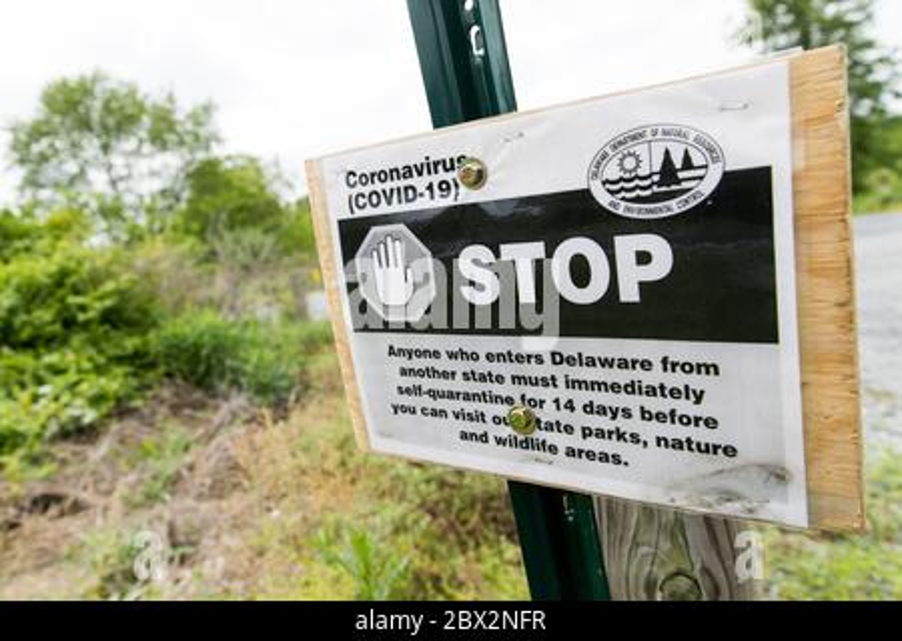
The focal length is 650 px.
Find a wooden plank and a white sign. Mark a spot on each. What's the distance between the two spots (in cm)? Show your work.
Wooden plank: at (812, 291), depth ≈ 42.1 cm
White sign: at (588, 295), depth ≈ 50.0 cm
Offset across the image ≈ 12.9 cm
Depth offset = 50.0 - 42.1 = 7.9 cm
Distance = √(offset across the image² + depth offset²) = √(12.9² + 7.9²) = 15.1 cm
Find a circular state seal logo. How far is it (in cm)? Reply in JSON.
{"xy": [656, 171], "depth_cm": 45.4}
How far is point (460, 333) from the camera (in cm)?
56.6
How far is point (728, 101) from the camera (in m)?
0.42
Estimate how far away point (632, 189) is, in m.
0.46
